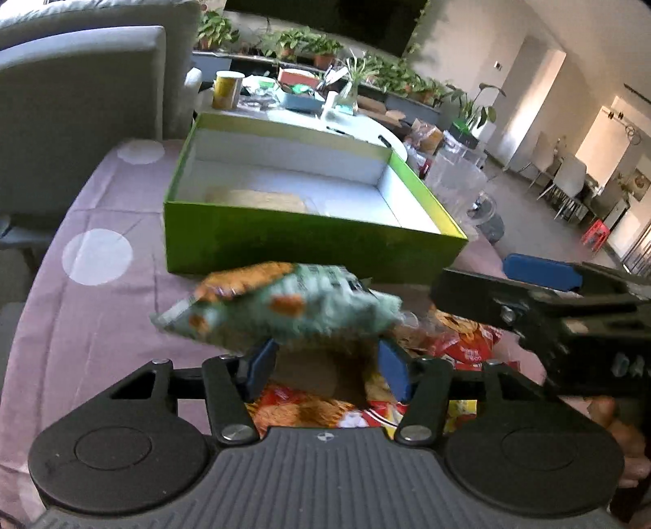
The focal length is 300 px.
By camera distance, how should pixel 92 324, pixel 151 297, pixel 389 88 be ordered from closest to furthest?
pixel 92 324
pixel 151 297
pixel 389 88

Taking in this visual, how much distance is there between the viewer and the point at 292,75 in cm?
105.6

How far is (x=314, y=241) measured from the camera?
0.23 meters

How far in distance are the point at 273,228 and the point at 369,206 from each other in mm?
216

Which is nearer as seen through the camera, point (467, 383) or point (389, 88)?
point (467, 383)

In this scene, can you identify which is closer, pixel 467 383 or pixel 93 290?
pixel 467 383

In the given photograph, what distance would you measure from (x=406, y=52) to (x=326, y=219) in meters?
2.87

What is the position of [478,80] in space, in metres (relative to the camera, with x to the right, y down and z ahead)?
(1.656, -2.084, 2.507)

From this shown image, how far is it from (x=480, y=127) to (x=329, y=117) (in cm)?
239.7

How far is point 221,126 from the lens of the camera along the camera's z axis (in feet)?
1.06

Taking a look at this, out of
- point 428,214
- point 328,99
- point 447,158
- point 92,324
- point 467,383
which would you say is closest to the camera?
point 467,383

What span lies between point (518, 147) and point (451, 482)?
4.57 metres

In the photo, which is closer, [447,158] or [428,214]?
[428,214]

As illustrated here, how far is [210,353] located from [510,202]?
3268 millimetres

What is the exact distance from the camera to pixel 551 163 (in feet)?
10.34

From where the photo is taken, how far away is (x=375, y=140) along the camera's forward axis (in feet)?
3.12

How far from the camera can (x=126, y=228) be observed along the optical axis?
23.3 centimetres

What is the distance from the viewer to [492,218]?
1.08 metres

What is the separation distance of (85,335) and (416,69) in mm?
3118

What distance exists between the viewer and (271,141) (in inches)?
14.07

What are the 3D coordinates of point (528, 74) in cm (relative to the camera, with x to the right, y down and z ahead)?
(258.2, -252.0, 260.0)

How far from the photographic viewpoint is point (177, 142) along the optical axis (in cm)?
37.1

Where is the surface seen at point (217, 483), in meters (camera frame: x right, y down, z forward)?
(-0.019, 0.038, 0.042)
